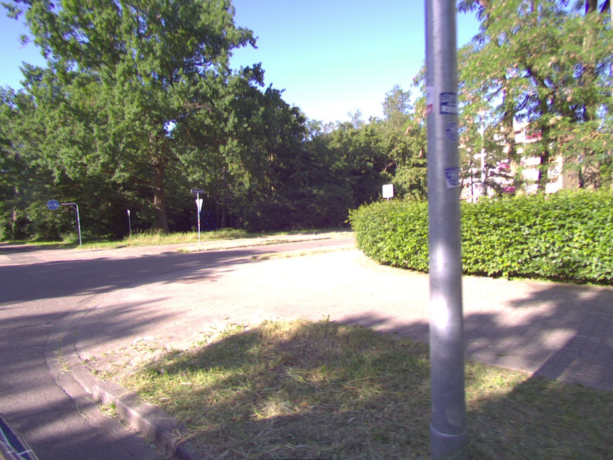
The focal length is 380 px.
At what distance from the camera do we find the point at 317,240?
26658 mm

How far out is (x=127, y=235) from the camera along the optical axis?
34.4 meters

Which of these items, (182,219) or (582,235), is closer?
(582,235)

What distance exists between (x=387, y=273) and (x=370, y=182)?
40.3m

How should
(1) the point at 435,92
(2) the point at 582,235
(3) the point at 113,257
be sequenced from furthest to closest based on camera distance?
1. (3) the point at 113,257
2. (2) the point at 582,235
3. (1) the point at 435,92

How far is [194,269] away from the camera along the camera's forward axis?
12848 mm

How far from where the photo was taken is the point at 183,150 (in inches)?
985

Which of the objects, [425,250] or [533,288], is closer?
[533,288]

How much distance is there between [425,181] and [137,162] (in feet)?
102

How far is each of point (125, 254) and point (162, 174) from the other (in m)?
13.9

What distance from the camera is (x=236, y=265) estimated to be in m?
13.5

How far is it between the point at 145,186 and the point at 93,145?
12.7m

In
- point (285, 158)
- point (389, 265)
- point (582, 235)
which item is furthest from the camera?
point (285, 158)

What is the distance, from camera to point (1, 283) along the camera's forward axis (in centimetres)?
1059

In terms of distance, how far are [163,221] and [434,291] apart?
30973 millimetres

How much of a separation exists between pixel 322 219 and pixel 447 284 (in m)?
28.9

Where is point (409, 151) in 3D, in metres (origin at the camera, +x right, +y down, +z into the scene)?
(12.32, -9.13, 45.99)

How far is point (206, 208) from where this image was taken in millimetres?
51802

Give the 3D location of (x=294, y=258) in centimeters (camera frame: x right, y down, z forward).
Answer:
(-46, 103, 1421)

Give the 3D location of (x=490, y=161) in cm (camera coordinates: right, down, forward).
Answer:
(3013, -1091, 6354)

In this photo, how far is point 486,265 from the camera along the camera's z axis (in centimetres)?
716

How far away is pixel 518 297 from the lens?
5.62 metres

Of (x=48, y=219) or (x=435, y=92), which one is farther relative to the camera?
(x=48, y=219)
